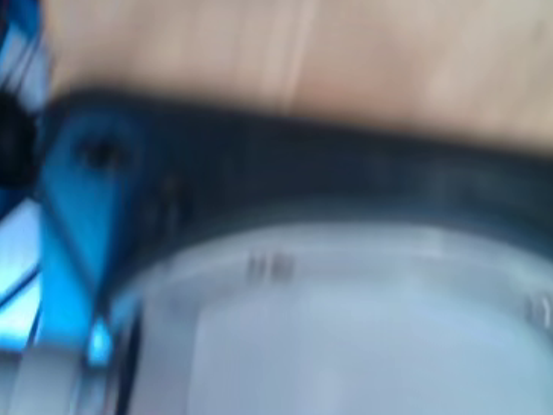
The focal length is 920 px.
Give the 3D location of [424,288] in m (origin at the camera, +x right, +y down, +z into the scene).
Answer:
(0.028, 0.015, 0.177)

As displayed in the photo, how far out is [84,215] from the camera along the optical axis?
0.18 m

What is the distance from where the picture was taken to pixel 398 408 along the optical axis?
0.16m

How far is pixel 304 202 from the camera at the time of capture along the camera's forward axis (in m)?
0.17

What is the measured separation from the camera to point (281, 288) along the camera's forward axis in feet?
0.58

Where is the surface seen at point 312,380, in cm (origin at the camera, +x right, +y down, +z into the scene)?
(0.6, 3.0, 16.4)

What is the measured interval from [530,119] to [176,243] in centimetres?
6.7

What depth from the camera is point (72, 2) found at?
14.7 cm

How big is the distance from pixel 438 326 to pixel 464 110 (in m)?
0.04

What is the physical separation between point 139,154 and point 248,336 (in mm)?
40

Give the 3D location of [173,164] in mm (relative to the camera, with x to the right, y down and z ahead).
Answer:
(-19, -8, 168)

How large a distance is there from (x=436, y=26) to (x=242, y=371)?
0.229ft

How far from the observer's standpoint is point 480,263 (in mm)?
171

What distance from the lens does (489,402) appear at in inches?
6.62

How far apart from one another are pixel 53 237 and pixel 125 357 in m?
0.03

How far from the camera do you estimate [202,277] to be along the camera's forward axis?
17.8 cm

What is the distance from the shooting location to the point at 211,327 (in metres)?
0.18
